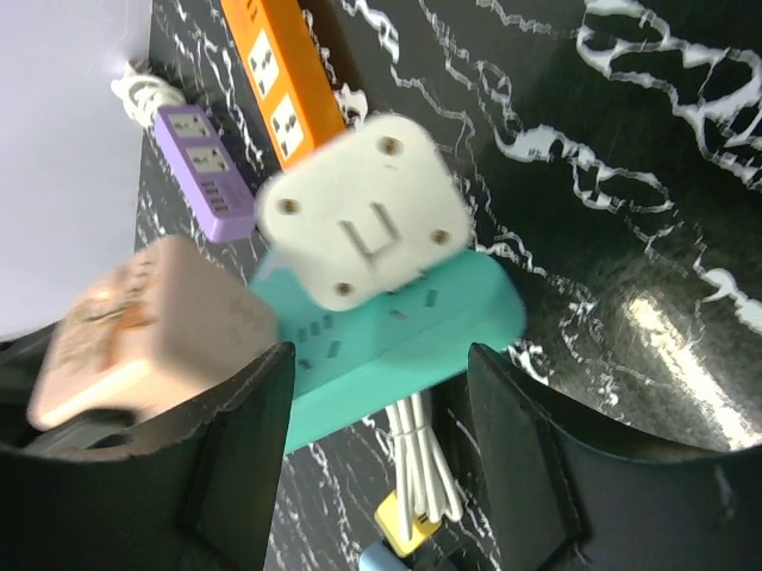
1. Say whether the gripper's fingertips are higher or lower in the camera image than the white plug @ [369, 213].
lower
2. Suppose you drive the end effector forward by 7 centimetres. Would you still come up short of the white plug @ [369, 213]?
no
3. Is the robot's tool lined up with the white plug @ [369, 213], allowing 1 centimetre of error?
no
